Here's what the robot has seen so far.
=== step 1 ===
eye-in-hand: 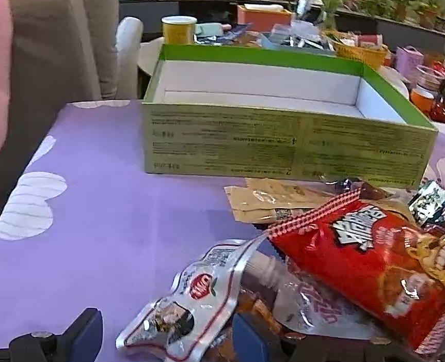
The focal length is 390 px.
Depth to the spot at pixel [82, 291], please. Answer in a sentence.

Along the camera's viewing axis, the spot at pixel [82, 291] is 23.0 cm out.

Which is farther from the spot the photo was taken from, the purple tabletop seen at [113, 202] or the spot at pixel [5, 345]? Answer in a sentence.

Comparing the spot at pixel [5, 345] and the purple tabletop seen at [113, 202], the more distant object is the purple tabletop seen at [113, 202].

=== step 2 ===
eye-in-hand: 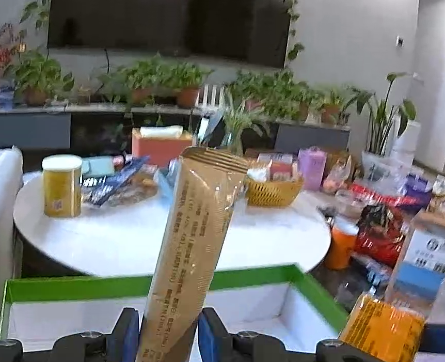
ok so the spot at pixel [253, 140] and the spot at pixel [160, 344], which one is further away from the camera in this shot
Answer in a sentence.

Of the spot at pixel [253, 140] and the spot at pixel [160, 344], the more distant from the viewpoint is the spot at pixel [253, 140].

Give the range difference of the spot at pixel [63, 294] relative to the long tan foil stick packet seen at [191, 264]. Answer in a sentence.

Seen from the camera, the spot at pixel [63, 294] lies further off than the long tan foil stick packet seen at [191, 264] by about 16.5 cm.

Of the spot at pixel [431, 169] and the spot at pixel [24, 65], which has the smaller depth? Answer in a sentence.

Between the spot at pixel [431, 169] and the spot at pixel [24, 65], the one that comes first in depth is the spot at pixel [24, 65].

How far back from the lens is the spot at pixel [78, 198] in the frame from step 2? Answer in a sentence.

The range from the camera to the spot at pixel [78, 198] in the frame from step 2 is 78.5 cm.

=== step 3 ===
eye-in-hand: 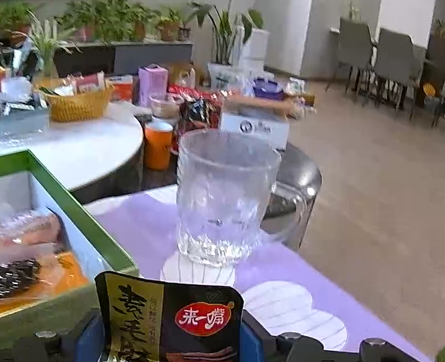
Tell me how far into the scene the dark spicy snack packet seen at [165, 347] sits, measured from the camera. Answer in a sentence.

The z-distance from the camera to the dark spicy snack packet seen at [165, 347] is 12.5 cm.

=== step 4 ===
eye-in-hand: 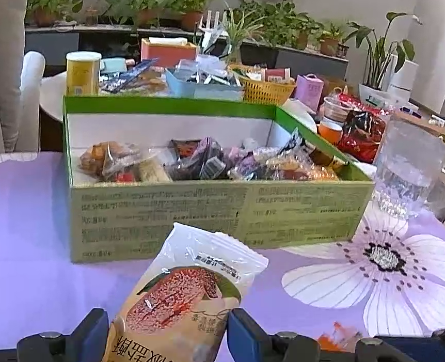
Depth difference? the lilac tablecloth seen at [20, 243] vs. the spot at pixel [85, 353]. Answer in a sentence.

The front-to-back separation from the spot at pixel [85, 353] back to the lilac tablecloth seen at [20, 243] is 18.3 cm.

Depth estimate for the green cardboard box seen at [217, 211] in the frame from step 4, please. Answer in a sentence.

The camera sees the green cardboard box seen at [217, 211] in the frame from step 4 at a depth of 30.2 cm.

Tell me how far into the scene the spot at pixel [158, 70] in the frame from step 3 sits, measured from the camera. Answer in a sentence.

The spot at pixel [158, 70] in the frame from step 3 has a depth from the camera of 247.3 cm.

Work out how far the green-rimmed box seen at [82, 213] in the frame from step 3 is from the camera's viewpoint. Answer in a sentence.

By my estimate, the green-rimmed box seen at [82, 213] in the frame from step 3 is 27.0 cm from the camera.

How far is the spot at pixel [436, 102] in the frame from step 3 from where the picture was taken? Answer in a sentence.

Relative to the camera, the spot at pixel [436, 102] in the frame from step 3 sits at a depth of 454.2 cm.

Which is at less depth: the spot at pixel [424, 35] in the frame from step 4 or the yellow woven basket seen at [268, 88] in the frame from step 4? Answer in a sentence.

The spot at pixel [424, 35] in the frame from step 4 and the yellow woven basket seen at [268, 88] in the frame from step 4 differ in depth, and the closer of them is the yellow woven basket seen at [268, 88] in the frame from step 4.

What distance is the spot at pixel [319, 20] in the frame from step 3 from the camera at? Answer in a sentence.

The depth at the spot at pixel [319, 20] in the frame from step 3 is 422.0 cm.

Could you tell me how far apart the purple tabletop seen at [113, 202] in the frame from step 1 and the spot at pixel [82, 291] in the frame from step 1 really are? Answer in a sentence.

distance from the purple tabletop seen at [113, 202] in the frame from step 1 to the spot at pixel [82, 291] in the frame from step 1 is roughly 9.6 cm

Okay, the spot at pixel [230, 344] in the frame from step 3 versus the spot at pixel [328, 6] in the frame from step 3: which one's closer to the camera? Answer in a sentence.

Weighing the spot at pixel [230, 344] in the frame from step 3 against the spot at pixel [328, 6] in the frame from step 3 for camera distance, the nearer is the spot at pixel [230, 344] in the frame from step 3.

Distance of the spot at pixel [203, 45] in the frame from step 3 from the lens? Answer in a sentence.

In camera coordinates, the spot at pixel [203, 45] in the frame from step 3 has a depth of 311.0 cm.

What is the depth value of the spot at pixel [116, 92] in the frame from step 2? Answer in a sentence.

The spot at pixel [116, 92] in the frame from step 2 is at a depth of 229.4 cm.

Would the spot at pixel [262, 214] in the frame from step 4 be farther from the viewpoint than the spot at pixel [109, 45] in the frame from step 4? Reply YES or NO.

NO

